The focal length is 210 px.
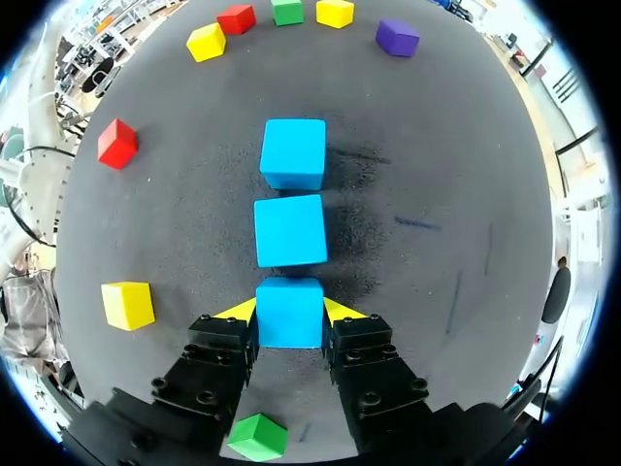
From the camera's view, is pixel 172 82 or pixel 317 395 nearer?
pixel 317 395

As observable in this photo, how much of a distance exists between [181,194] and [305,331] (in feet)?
0.379

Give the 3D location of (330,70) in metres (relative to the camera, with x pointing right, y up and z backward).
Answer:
(0.026, 0.126, -0.129)

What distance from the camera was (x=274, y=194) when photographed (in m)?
0.120

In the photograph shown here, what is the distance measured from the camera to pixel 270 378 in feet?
0.350

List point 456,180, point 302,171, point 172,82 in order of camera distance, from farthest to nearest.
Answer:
point 172,82 > point 456,180 > point 302,171

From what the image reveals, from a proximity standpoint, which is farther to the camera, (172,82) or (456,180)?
(172,82)

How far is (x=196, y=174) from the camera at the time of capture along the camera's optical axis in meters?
0.125

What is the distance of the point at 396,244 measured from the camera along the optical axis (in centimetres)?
11.1

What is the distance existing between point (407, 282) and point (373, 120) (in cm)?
10.8

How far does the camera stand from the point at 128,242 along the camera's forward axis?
0.125 m

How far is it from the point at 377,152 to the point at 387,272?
0.074 meters

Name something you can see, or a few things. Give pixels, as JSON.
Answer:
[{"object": "green cube", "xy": [257, 435]}]

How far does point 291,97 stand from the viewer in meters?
0.128

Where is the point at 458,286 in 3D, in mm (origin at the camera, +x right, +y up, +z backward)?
(110, -42, -104)

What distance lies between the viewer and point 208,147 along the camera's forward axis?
127mm

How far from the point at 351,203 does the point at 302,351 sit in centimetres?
9.4

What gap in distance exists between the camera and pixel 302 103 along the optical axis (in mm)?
126
